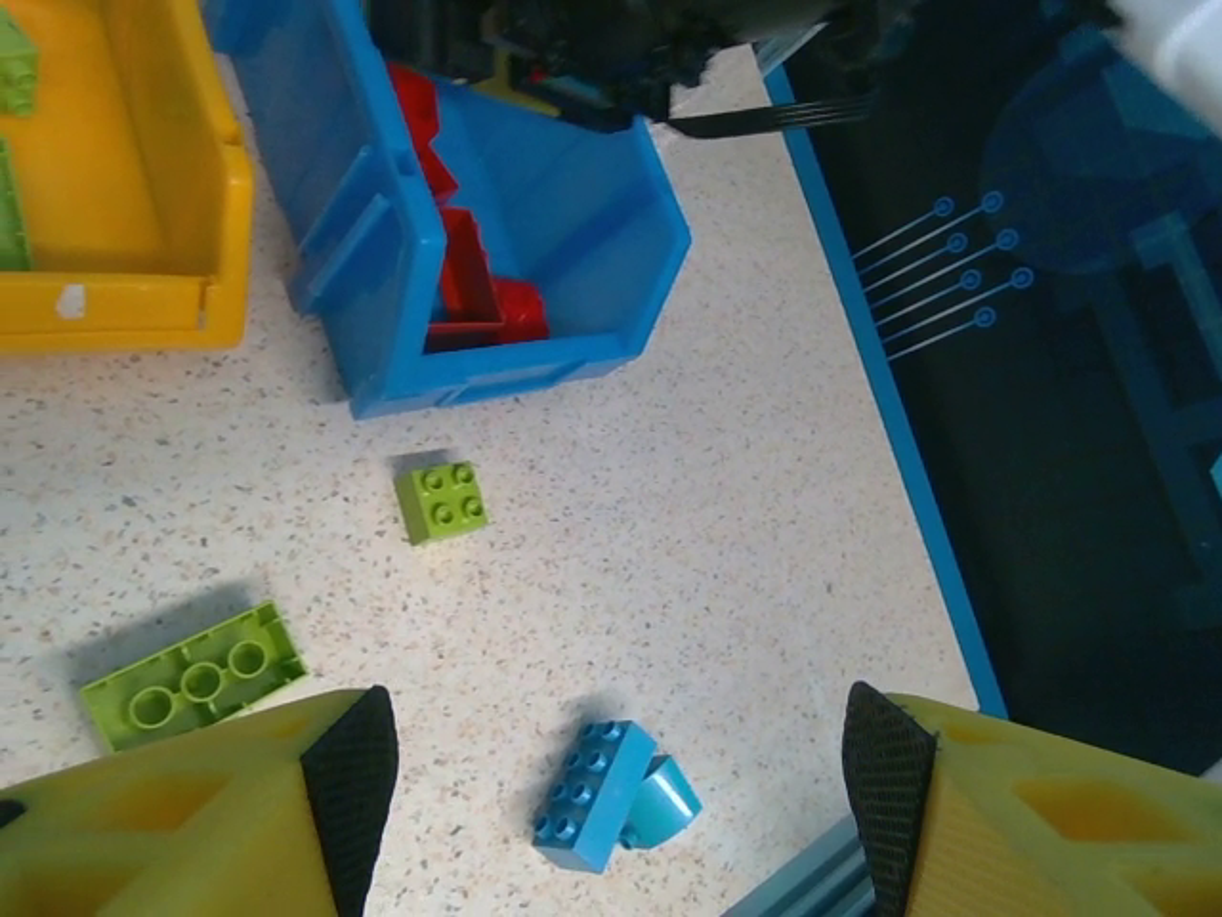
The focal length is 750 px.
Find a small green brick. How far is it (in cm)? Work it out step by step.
Location: (443, 501)
Edges: (401, 512), (480, 489)
Size in the image = sqrt((480 - 401)^2 + (512 - 489)^2) = 82 px
True size ≈ 3.7 cm
Depth = focal length * true size / size in the image = 750 * 3.7 / 82 = 33.8 cm
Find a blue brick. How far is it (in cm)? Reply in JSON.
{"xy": [596, 799], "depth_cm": 32.2}
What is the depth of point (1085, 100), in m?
0.591
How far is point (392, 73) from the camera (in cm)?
34.8
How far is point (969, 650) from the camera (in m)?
0.646
